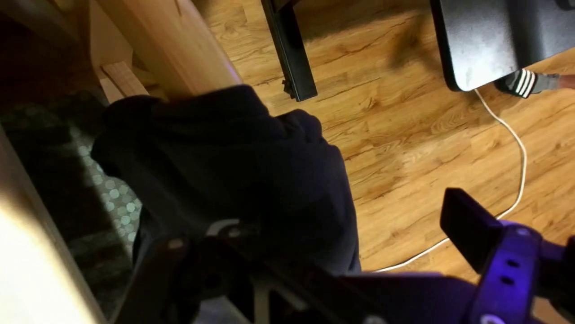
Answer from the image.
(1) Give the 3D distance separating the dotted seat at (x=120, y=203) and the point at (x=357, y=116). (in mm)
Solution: 829
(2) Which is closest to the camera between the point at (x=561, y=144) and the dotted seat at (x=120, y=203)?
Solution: dotted seat at (x=120, y=203)
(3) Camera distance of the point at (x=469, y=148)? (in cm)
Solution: 134.8
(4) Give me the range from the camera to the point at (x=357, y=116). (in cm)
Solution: 113.6
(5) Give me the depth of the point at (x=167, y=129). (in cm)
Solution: 16.3
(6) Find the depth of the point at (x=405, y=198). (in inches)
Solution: 49.9
